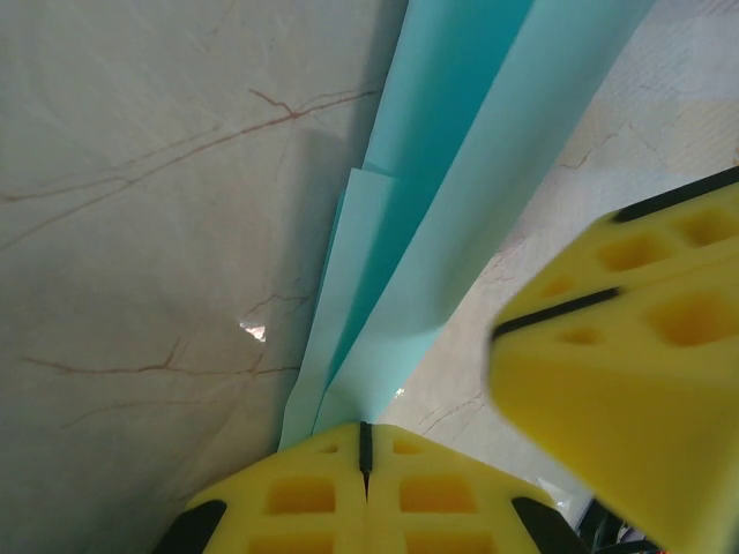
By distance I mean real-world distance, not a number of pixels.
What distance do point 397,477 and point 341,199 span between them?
0.045 m

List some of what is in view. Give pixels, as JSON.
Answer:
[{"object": "paper plane", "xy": [462, 173]}]

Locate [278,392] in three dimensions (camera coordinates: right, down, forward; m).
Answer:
(-0.014, 0.019, 0.077)

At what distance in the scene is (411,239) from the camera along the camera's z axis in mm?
88

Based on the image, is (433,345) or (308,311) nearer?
(308,311)

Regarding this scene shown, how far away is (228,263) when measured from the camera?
0.064 m

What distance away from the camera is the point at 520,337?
0.239 feet

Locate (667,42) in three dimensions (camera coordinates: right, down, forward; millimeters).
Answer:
(135, -104, 198)

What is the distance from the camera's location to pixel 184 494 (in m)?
0.068

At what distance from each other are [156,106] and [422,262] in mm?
54

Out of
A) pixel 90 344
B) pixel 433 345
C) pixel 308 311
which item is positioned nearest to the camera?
pixel 90 344

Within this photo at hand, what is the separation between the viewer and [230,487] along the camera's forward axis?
0.214ft

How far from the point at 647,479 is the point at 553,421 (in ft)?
0.046

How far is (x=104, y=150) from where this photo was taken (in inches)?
1.95

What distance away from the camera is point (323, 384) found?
0.084 m

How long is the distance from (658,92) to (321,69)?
20.5cm

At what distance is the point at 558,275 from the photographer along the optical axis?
0.082 metres
